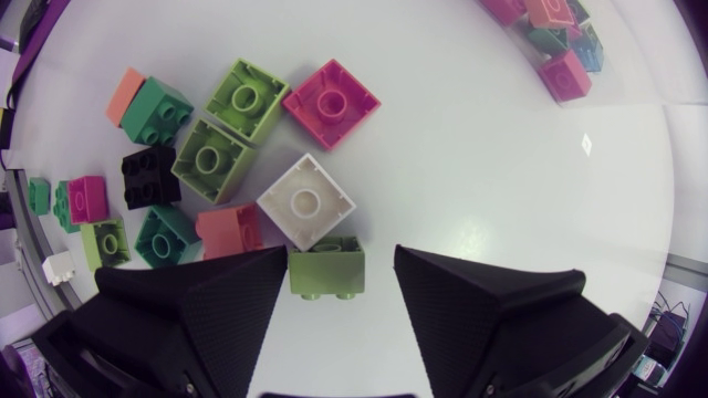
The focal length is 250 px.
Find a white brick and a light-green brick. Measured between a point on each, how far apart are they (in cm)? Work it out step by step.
White brick: pixel (306, 202), depth ≈ 10.9 cm
Light-green brick: pixel (326, 268), depth ≈ 10.1 cm
Difference across the image ≈ 2.8 cm
Depth difference = 10.9 − 10.1 = 0.8 cm
Total distance = √(difference across the image² + depth difference²) = √(2.8² + 0.8²) = 2.9 cm
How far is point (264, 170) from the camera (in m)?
0.127
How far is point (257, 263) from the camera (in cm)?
7.8
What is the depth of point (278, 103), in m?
0.107
